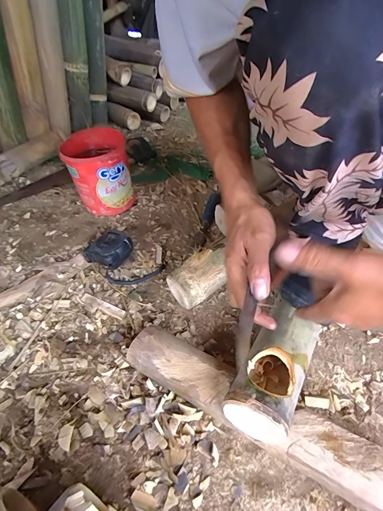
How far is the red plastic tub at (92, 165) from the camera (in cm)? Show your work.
Endpoints: (88, 128), (104, 216)
Real span ~ 21.2 cm
Span in pixels = sqrt((104 - 88)**2 + (216 - 128)**2) = 89 px
Focal length ~ 290 px
Distance from the camera = focal length * real span / span in pixels = 290 * 21.2 / 89 = 69.1 cm
